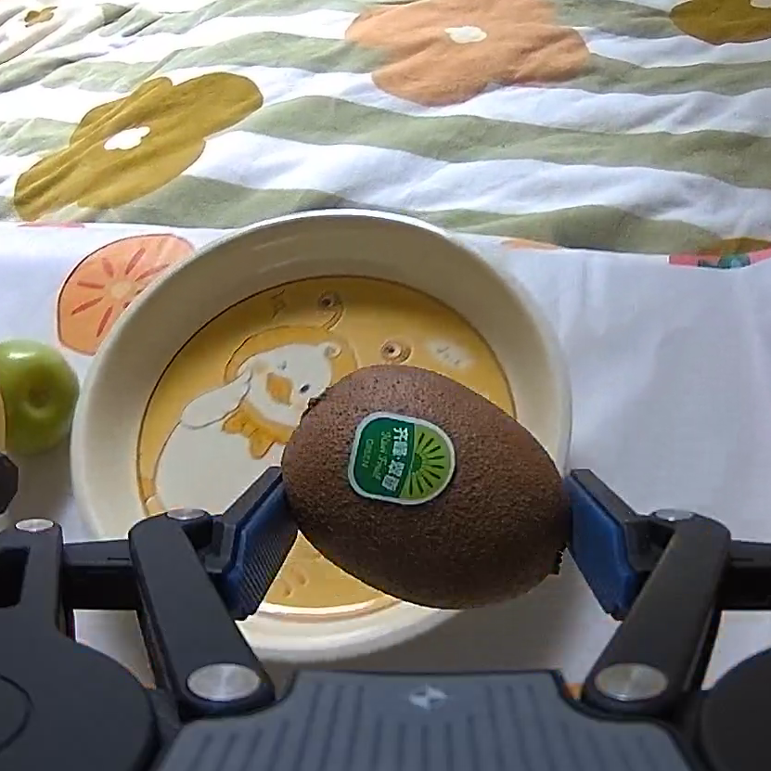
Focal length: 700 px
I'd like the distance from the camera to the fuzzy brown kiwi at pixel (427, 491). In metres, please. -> 0.119 m
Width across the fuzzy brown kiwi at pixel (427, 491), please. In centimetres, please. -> 5.6 cm
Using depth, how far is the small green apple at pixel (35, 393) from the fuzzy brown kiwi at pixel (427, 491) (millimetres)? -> 227 mm
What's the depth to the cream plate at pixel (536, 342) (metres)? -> 0.275 m
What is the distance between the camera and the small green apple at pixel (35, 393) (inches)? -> 10.6 in
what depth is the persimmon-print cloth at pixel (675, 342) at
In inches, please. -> 12.0 in
